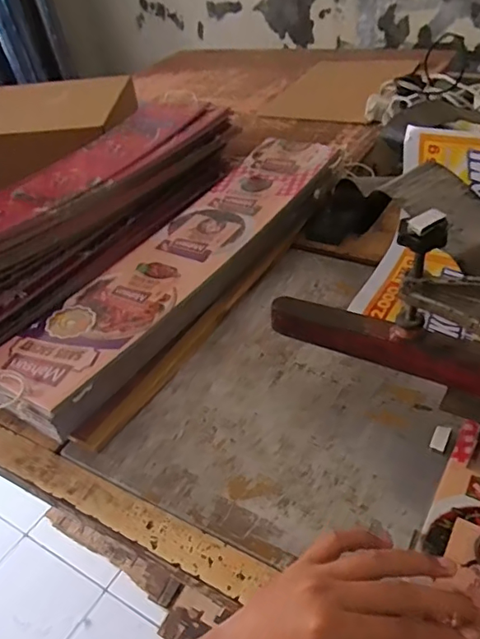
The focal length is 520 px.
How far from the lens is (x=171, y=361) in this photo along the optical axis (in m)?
0.561

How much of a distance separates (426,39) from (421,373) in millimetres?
1518

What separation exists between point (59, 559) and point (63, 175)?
1038mm

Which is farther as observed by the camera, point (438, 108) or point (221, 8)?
point (221, 8)

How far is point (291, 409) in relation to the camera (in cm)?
50.1

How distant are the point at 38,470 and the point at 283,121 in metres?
0.847

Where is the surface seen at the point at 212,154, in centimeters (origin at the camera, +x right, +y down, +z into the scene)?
(-4.2, -25.3, 83.0)

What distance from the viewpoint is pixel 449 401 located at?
17.26 inches

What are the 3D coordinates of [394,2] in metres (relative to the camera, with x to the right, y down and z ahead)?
(0.455, -0.924, 1.613)

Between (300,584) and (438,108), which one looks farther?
(438,108)

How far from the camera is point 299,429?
0.480 metres

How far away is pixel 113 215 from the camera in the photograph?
0.697 meters

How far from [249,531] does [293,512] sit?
0.129ft

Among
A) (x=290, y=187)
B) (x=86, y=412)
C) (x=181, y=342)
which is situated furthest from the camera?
(x=290, y=187)

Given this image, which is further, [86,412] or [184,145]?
[184,145]

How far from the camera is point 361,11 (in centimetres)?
167.9

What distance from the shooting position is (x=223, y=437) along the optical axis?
0.482 m

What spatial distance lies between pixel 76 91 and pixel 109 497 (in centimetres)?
80.8

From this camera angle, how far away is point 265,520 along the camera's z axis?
410 millimetres

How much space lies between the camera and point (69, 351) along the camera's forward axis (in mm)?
527

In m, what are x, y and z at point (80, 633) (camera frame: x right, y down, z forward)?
(-0.379, 0.745, 1.180)

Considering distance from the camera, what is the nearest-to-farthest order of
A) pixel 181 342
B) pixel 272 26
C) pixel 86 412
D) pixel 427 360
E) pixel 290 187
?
pixel 427 360 → pixel 86 412 → pixel 181 342 → pixel 290 187 → pixel 272 26

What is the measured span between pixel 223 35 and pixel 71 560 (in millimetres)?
1829
